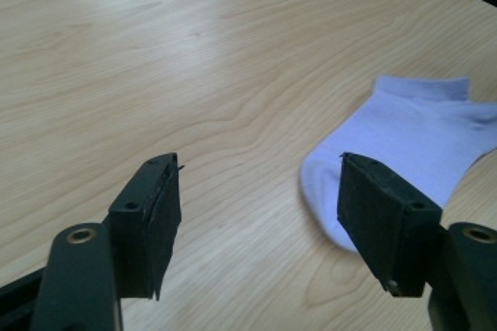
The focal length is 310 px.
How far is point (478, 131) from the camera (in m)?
0.229
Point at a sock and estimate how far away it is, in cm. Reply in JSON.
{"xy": [419, 128], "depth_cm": 23.0}
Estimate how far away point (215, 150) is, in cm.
20.6
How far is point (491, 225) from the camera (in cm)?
18.8
